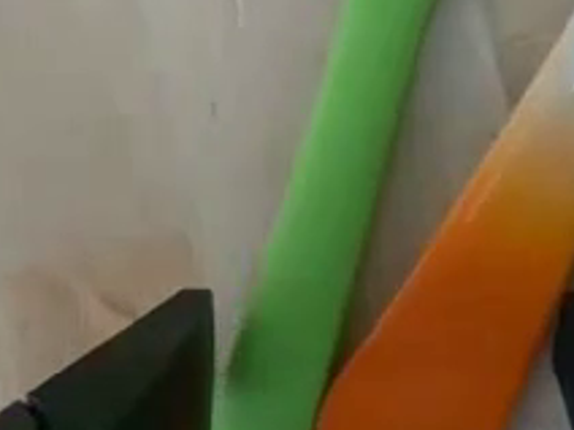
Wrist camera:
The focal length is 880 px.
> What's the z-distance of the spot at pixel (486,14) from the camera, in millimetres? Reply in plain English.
From where the picture was taken, the spot at pixel (486,14) is about 101 millimetres away.
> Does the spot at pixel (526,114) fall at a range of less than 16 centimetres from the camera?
Yes
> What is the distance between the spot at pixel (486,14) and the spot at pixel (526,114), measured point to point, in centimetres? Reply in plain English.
The segment joining the spot at pixel (486,14) and the spot at pixel (526,114) has a length of 1.3 centimetres.
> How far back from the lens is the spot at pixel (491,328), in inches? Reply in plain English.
Measured from the camera, the spot at pixel (491,328) is 3.9 inches away.
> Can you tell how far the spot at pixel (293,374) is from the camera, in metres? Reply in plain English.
From the lens, the spot at pixel (293,374) is about 0.105 metres away.
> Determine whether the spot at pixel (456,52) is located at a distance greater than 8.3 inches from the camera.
No
